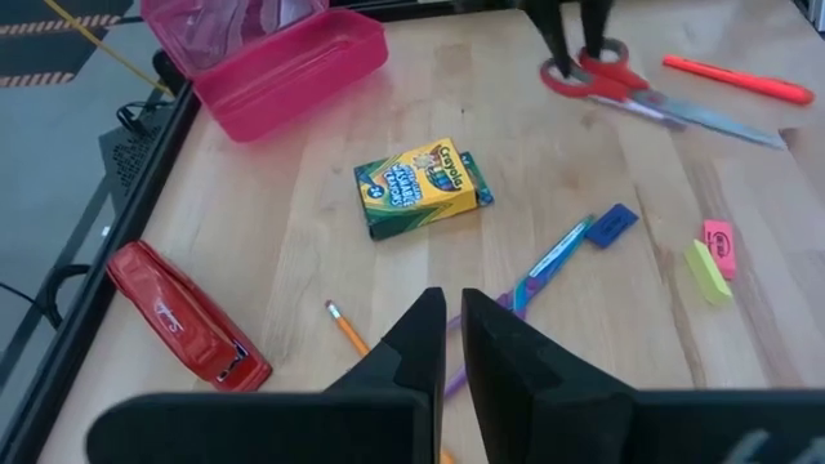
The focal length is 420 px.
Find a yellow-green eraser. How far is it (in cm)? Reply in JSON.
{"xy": [714, 288], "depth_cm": 29.6}
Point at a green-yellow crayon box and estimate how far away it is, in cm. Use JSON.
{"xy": [422, 186], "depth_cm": 36.8}
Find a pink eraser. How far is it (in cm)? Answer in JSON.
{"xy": [717, 233], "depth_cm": 32.7}
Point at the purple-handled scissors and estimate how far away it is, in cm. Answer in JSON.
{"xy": [562, 246], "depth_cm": 34.1}
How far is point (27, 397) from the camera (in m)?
0.321
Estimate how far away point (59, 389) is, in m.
0.332
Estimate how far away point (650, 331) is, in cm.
29.9
